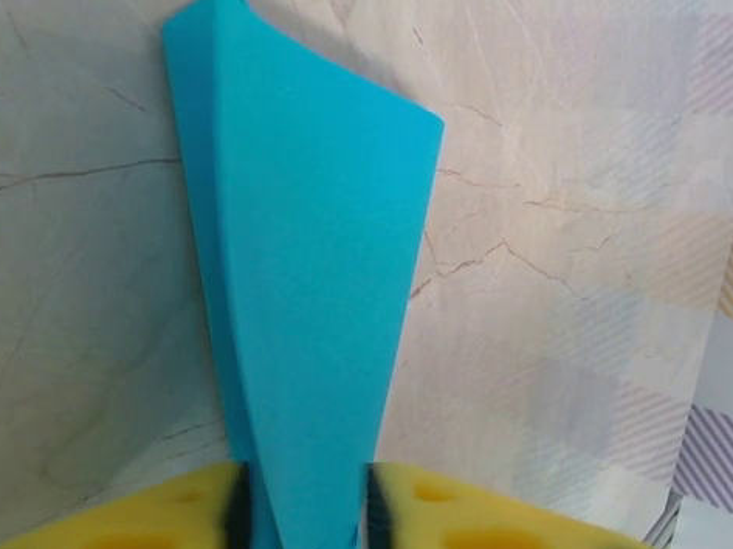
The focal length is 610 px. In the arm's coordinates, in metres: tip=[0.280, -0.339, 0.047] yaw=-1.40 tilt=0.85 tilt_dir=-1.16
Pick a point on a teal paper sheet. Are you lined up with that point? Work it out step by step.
Teal paper sheet: pixel (309, 163)
Where the gripper would land if lowered vertically: (193, 429)
Offset right in the picture ~ 0.026 m
Offset up in the picture ~ 0.046 m
Picture right, in the arm's axes = (cos(yaw), sin(yaw)) = (cos(-1.40), sin(-1.40)) = (0.170, -0.985)
Picture up, in the arm's axes = (-sin(yaw), cos(yaw)) = (0.985, 0.170)
Move = offset right * picture right + offset up * picture up = 0.026 * (0.170, -0.985) + 0.046 * (0.985, 0.170) = (0.050, -0.018) m
Target = tip + move = (0.280, -0.339) + (0.050, -0.018) = (0.330, -0.357) m
Distance to move = sqrt(0.050**2 + (-0.018)**2) = 0.053 m
Lined up (within 0.02 m)? 0.053 >= 0.02, so no
